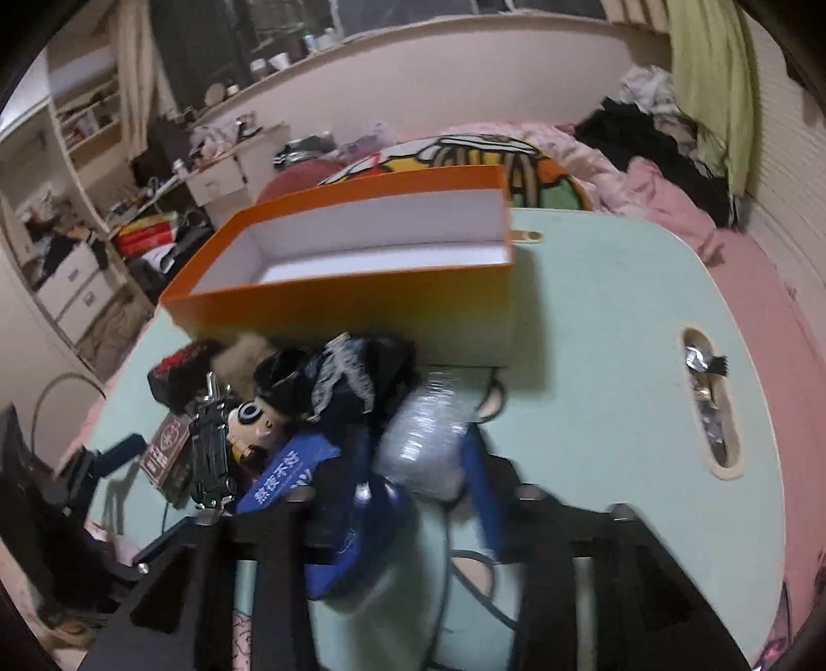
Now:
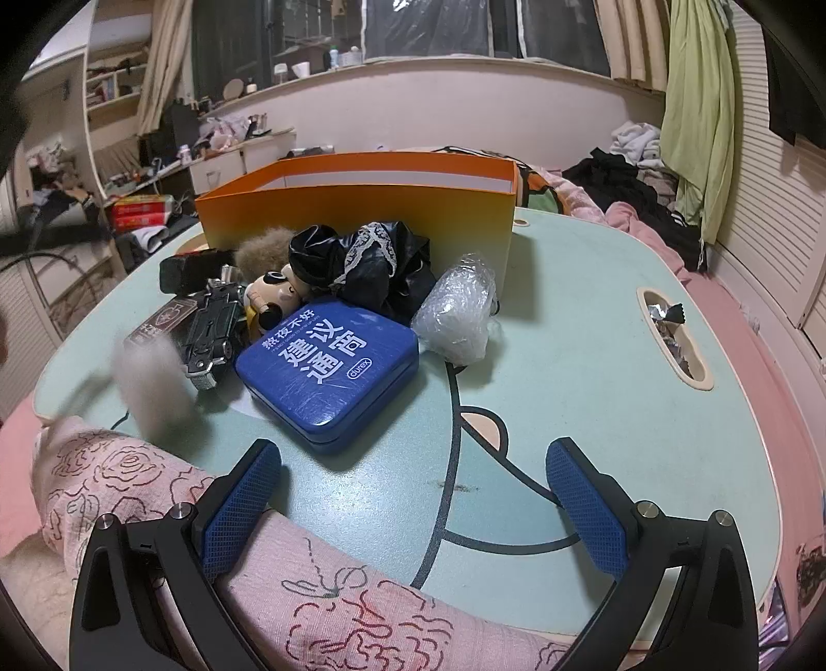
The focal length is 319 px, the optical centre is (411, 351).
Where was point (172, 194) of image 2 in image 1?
[176, 210]
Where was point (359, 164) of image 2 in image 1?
[333, 198]
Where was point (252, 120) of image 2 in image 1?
[241, 121]
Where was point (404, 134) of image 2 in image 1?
[401, 108]
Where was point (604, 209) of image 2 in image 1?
[625, 169]
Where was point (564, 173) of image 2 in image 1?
[576, 128]
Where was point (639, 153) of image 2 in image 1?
[651, 98]
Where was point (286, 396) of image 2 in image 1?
hidden
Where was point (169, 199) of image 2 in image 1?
[173, 216]
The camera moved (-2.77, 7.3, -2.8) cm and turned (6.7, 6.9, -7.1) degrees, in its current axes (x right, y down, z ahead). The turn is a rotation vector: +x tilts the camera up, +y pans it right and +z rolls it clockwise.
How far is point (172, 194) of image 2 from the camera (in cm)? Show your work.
In image 1: (176, 210)
Lens distortion: too large to triangulate
Estimated depth ~ 126.8 cm
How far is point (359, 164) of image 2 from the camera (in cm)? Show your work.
In image 1: (333, 198)
Lens distortion: too large to triangulate
Estimated depth ~ 26.6 cm
